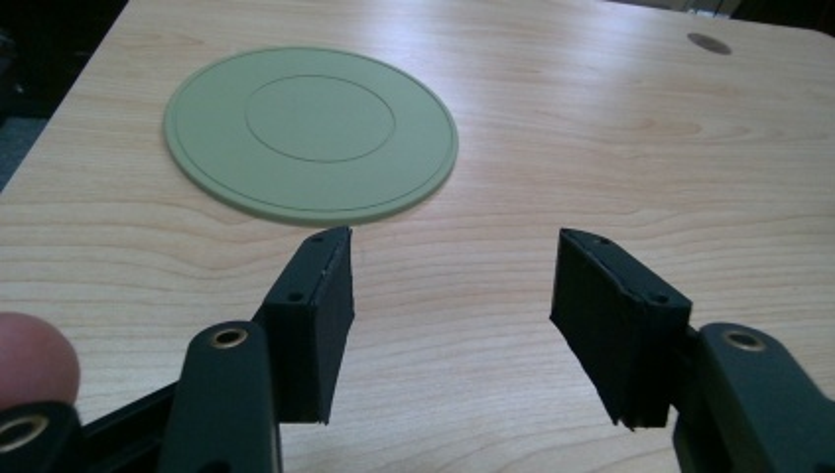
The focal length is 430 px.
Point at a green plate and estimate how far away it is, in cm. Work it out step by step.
Position in the image: (312, 135)
Endpoints: (166, 135), (455, 135)
Size in pixels = 455 - 166 = 289 px
Physical size ≈ 15.3 cm
Depth = focal length × physical size / size in pixels = 430 × 15.3 / 289 = 22.8 cm
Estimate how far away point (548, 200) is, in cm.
23.8
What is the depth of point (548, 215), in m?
0.229
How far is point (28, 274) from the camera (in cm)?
15.6
